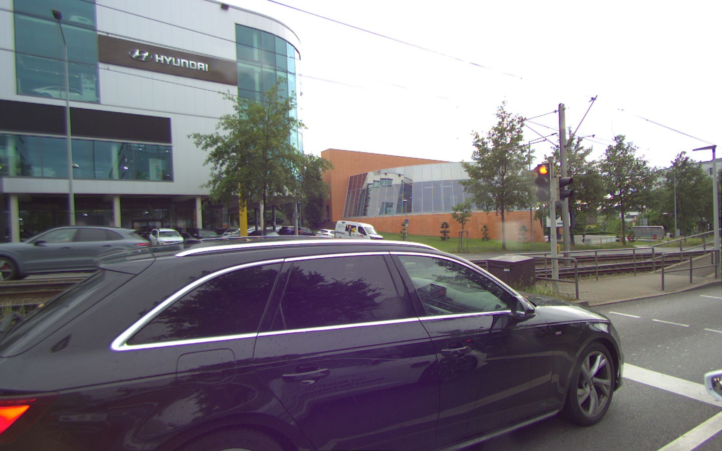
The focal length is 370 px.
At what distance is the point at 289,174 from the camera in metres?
23.8

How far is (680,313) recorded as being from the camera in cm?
688

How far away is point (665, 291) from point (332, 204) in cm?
5581

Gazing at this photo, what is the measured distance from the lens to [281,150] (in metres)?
24.0

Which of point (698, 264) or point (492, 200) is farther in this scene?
point (492, 200)

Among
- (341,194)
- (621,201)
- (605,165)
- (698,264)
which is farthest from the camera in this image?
(341,194)

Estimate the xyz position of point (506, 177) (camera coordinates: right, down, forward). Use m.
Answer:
(14.09, -4.84, 36.60)

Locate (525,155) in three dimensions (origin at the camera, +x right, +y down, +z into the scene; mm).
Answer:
(15772, -6842, 36167)

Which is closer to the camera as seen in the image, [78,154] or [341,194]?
[78,154]

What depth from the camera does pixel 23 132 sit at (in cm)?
2598

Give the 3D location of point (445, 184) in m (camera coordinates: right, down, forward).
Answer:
(14.53, -7.51, 65.97)

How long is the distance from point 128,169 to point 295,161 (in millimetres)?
15611

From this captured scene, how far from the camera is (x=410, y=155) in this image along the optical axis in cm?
7452

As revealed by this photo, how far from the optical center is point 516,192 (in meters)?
35.5

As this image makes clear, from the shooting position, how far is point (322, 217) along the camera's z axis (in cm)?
6469

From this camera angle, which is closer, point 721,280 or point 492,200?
point 721,280

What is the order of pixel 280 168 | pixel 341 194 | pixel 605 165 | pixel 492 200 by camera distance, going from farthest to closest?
pixel 341 194 → pixel 605 165 → pixel 492 200 → pixel 280 168

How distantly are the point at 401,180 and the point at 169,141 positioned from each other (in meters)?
33.5

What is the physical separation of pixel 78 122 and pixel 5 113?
3.98 meters

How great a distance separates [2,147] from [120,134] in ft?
182

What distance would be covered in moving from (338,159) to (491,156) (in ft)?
112

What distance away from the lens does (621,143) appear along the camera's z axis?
1936 inches

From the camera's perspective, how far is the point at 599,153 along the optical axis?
165 feet
